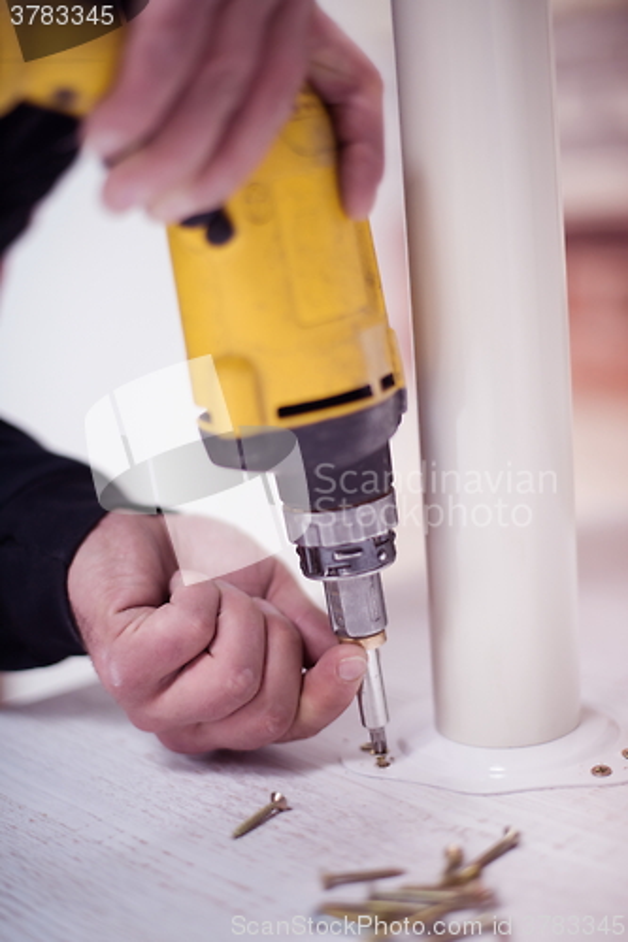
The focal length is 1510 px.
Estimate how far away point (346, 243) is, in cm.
52.6
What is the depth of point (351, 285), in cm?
52.6
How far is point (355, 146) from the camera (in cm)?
53.9
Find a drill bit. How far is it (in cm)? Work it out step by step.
Position in the image: (374, 703)
Endpoints: (370, 649), (378, 754)
Size in pixels = sqrt((378 - 370)**2 + (754 - 649)**2) = 105 px
Real size ~ 4.1 cm
Depth = focal length * real size / size in pixels = 1510 * 4.1 / 105 = 59.0 cm
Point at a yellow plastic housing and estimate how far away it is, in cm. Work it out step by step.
Position in the image: (285, 294)
Endpoints: (278, 422), (304, 91)
Size in pixels = sqrt((304 - 278)**2 + (422 - 91)**2) = 332 px
Real size ~ 11.4 cm
Depth = focal length * real size / size in pixels = 1510 * 11.4 / 332 = 51.8 cm
